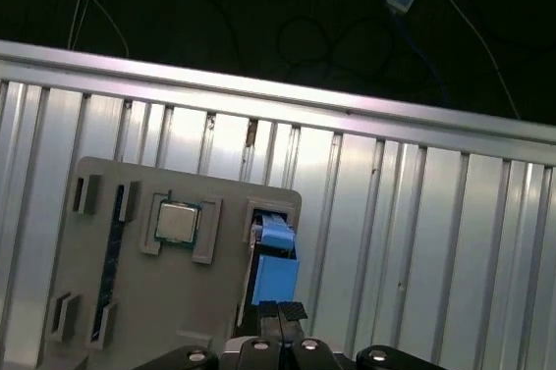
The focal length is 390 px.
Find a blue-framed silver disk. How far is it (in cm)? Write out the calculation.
Location: (178, 222)
Edge pixels: (173, 244), (181, 202)
Span in the image = sqrt((181 - 173)**2 + (244 - 202)**2) = 43 px
Actual span ~ 3.7 cm
Depth = focal length * actual span / span in the image = 390 * 3.7 / 43 = 33.6 cm
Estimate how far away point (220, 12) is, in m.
1.213
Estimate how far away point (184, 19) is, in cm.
121.7
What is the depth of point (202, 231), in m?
0.343
